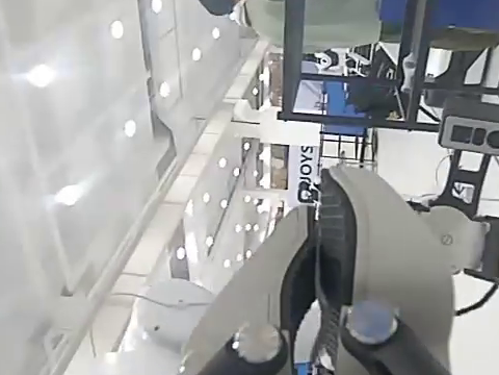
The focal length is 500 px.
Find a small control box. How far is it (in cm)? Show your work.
Pixel: (476, 125)
Endpoints: (479, 152), (485, 99)
Span in pixels = √((485 − 479)² + (152 − 99)²) = 53 px
Real span ≈ 4.5 cm
Depth = focal length × real span / span in pixels = 500 × 4.5 / 53 = 42.5 cm
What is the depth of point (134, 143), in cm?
592.9
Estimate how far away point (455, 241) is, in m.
0.400
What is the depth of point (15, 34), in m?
4.103
